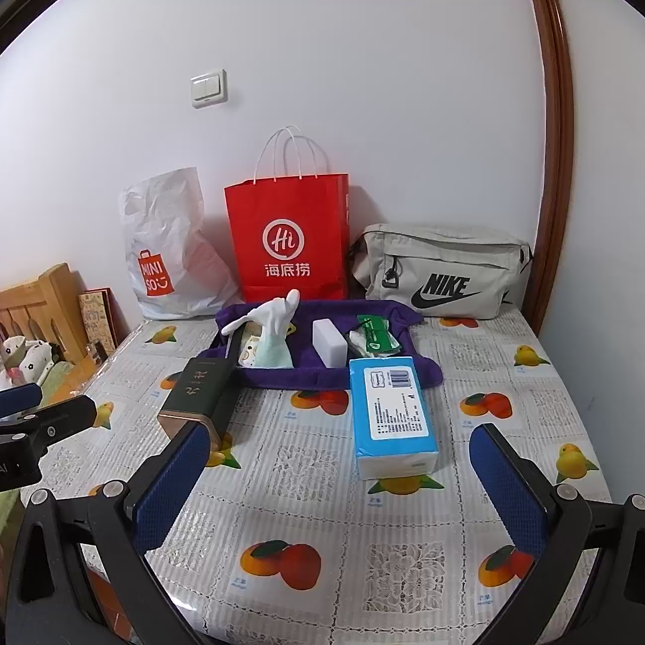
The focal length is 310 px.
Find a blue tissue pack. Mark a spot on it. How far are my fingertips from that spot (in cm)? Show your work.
Where the fingertips would meet: at (343, 420), depth ≈ 12.9 cm
Blue tissue pack: at (393, 429), depth ≈ 32.1 cm
Ahead = object depth - fingertip depth = 32.1 - 12.9 = 19.2 cm
Right of the fingertips ≈ 5.7 cm
Down from the fingertips ≈ 6.6 cm
Total distance = √(ahead² + right² + down²) = √(19.2² + 5.7² + 6.6²) = 21.1 cm
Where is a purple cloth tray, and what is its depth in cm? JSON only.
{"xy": [310, 376], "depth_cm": 43.8}
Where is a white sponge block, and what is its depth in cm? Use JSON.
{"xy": [329, 344], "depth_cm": 46.1}
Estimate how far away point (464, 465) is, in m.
0.333
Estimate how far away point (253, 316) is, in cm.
50.6
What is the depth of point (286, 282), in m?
0.625
